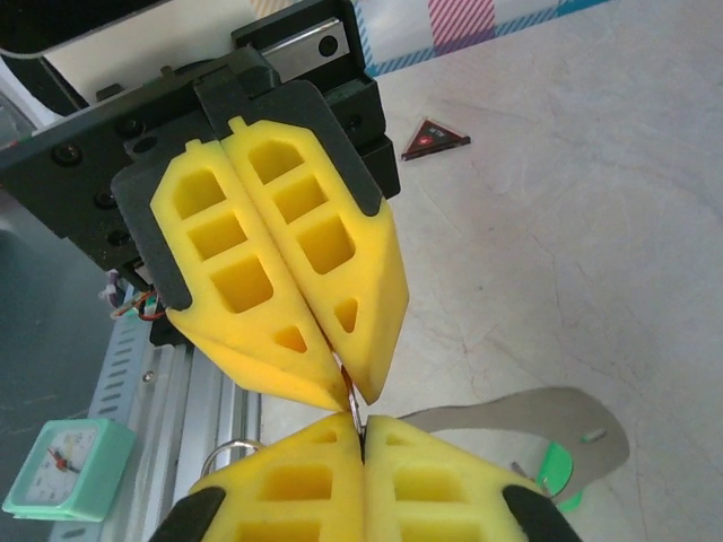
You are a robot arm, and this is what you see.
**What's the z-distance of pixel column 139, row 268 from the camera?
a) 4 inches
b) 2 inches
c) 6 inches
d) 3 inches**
c) 6 inches

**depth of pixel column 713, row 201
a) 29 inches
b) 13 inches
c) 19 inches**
b) 13 inches

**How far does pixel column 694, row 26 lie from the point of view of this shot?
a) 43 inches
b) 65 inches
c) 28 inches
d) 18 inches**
d) 18 inches

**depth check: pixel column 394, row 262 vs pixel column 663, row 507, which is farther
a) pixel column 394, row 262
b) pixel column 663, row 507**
b) pixel column 663, row 507

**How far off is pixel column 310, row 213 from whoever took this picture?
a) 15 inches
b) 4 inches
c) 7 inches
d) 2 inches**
b) 4 inches

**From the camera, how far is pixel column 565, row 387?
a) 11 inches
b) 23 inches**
a) 11 inches

